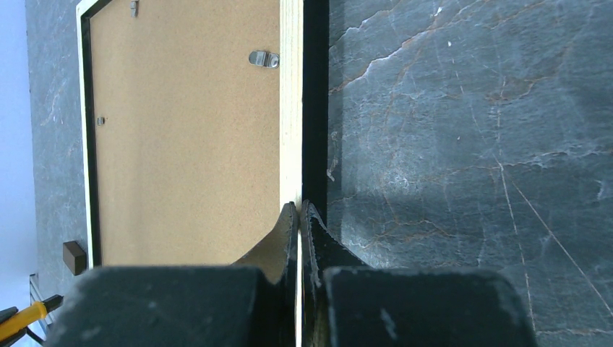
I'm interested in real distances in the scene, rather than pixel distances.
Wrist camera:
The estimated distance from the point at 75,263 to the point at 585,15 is 56.2 centimeters.
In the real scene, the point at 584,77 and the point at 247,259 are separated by 11.8 centimeters, point to point.
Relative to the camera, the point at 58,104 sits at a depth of 49.2 centimeters.
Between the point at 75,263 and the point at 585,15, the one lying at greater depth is the point at 75,263.
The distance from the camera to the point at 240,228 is 19.7 centimeters.
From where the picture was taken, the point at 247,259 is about 8.3 centimeters away.
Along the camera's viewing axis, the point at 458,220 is 12.4 centimeters out.
